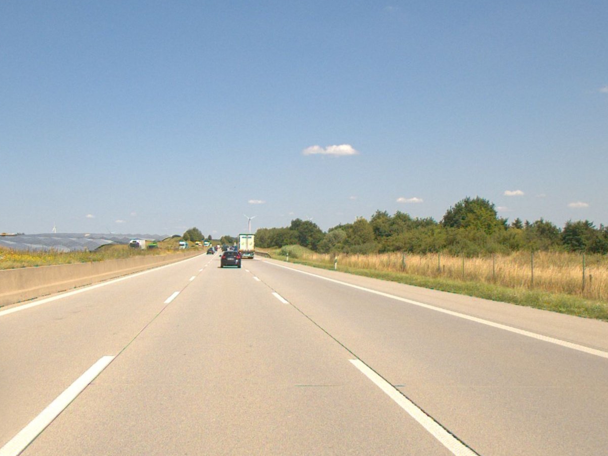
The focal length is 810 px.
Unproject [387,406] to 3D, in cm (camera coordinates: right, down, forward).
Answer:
(84, 172, 825)

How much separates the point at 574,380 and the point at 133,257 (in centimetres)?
4870

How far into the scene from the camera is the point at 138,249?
63337 millimetres

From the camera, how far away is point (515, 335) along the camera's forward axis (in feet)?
51.2

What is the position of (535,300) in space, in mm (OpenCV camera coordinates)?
(6983, 2119, 25172)

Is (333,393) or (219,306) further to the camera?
(219,306)

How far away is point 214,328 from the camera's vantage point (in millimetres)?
16023

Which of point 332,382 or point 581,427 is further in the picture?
point 332,382

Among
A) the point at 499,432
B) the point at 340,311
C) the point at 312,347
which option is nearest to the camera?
the point at 499,432

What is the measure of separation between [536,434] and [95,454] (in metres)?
3.69

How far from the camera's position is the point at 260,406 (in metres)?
7.97

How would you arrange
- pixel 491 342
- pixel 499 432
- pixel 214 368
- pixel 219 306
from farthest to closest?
pixel 219 306, pixel 491 342, pixel 214 368, pixel 499 432

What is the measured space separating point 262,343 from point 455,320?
6575 millimetres

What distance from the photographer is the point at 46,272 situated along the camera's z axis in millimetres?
26696

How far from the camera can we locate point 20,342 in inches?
514

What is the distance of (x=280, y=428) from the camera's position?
7.05m

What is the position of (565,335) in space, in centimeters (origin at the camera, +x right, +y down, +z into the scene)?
(487, 191, 1556)

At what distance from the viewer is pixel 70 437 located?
255 inches

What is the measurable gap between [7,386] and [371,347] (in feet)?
20.3

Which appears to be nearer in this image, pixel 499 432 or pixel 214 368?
pixel 499 432

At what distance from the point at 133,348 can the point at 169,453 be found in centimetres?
659

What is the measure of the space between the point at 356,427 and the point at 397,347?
6.08m

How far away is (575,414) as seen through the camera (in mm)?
7975
